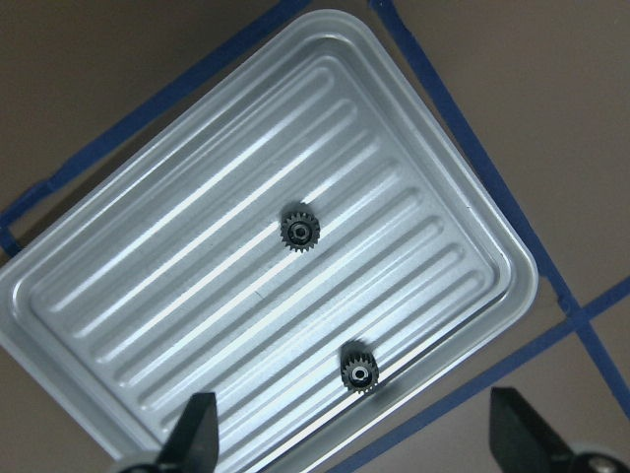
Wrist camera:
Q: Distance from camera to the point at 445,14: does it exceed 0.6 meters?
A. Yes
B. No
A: B. No
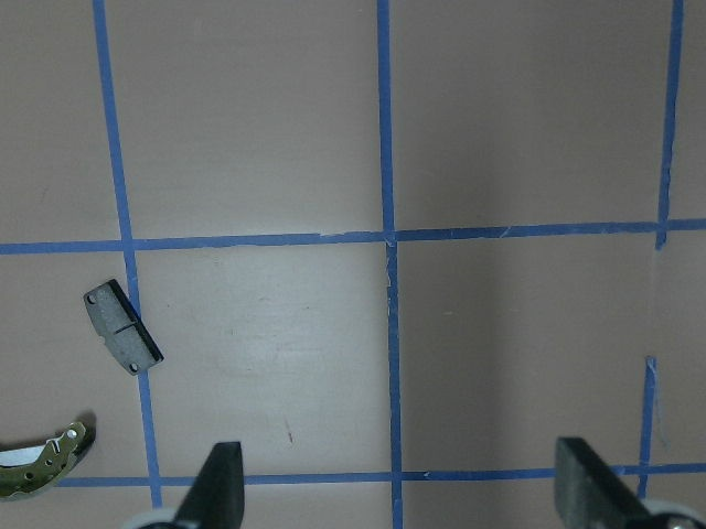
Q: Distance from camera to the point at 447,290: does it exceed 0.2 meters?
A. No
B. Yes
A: B. Yes
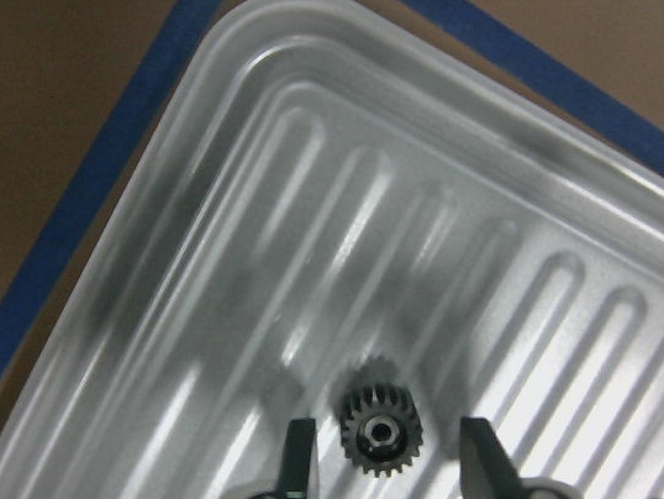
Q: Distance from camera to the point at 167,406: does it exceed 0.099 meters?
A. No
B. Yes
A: B. Yes
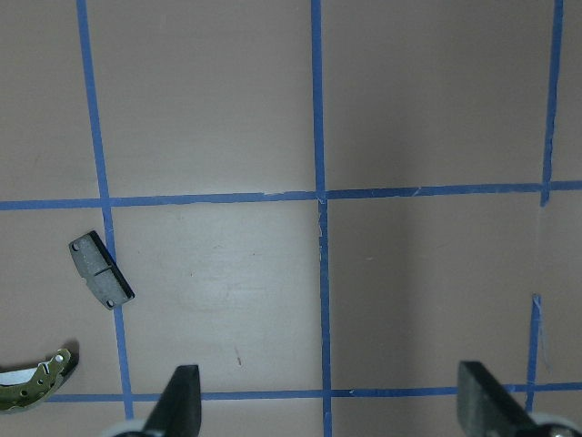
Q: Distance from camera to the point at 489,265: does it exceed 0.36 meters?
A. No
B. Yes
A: B. Yes
